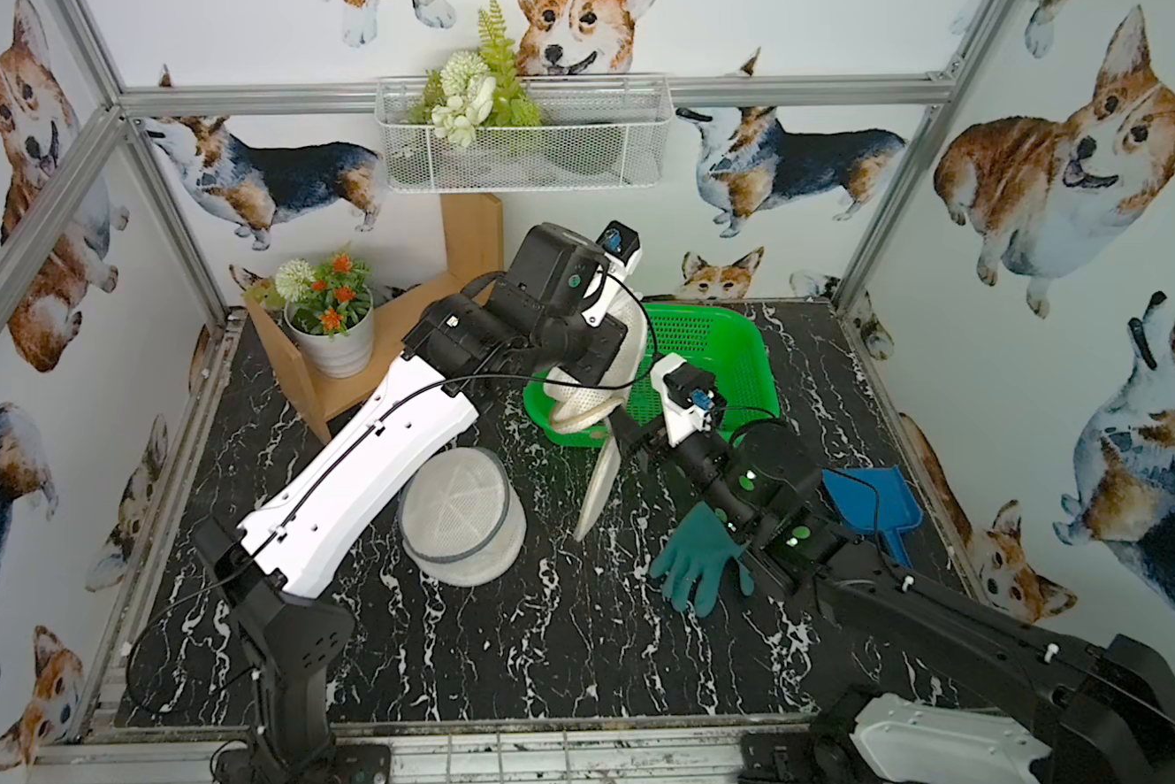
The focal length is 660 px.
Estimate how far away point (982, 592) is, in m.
0.94
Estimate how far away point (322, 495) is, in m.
0.46
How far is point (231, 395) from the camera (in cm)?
111.2
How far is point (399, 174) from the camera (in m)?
0.91
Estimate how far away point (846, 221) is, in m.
1.15
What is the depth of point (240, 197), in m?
1.09
